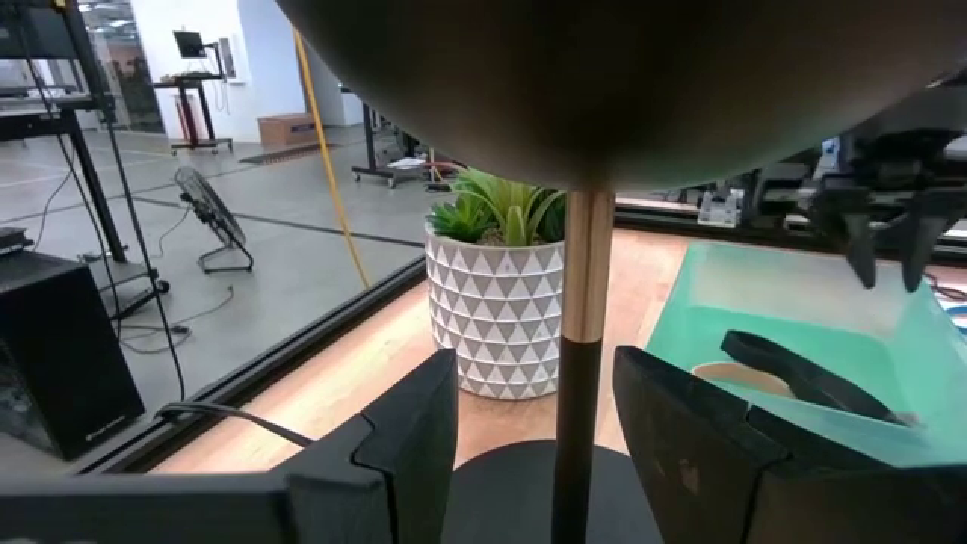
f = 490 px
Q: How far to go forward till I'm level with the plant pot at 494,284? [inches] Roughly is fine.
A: roughly 9 inches
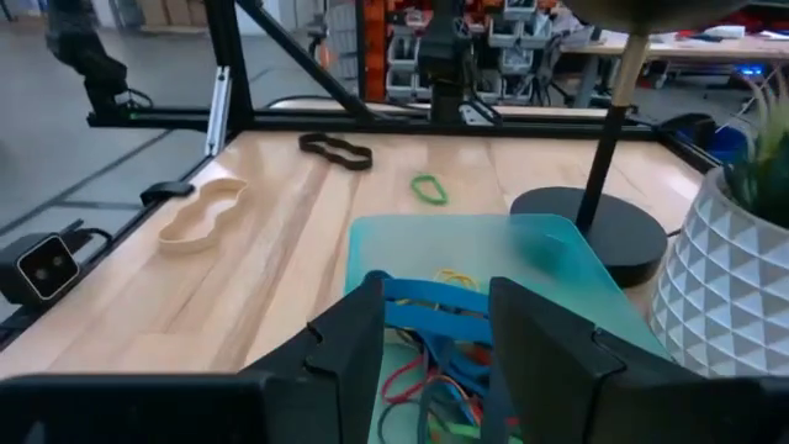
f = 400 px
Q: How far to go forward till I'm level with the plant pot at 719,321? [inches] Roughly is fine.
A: roughly 5 inches
